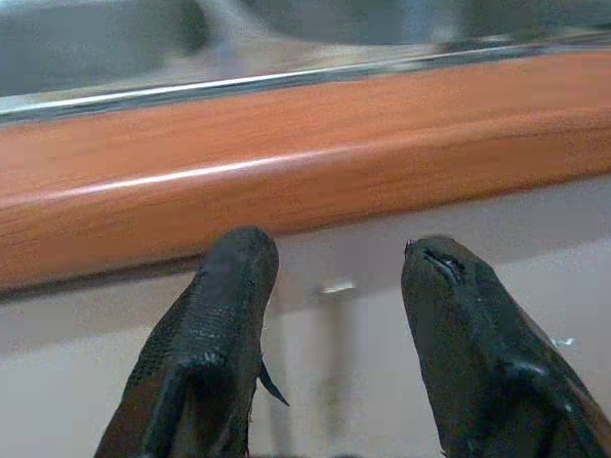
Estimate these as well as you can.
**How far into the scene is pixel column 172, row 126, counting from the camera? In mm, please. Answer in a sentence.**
The distance between the lens and pixel column 172, row 126 is 142mm.

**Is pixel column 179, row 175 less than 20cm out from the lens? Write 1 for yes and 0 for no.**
1

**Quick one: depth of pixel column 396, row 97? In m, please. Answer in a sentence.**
Seen from the camera, pixel column 396, row 97 lies at a depth of 0.16m.

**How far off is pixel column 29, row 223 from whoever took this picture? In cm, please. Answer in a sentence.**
The distance from the camera to pixel column 29, row 223 is 12cm.

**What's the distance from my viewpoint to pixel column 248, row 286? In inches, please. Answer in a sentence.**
Measured from the camera, pixel column 248, row 286 is 3in away.

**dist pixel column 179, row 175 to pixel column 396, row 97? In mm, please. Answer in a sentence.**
The distance from pixel column 179, row 175 to pixel column 396, row 97 is 87mm.

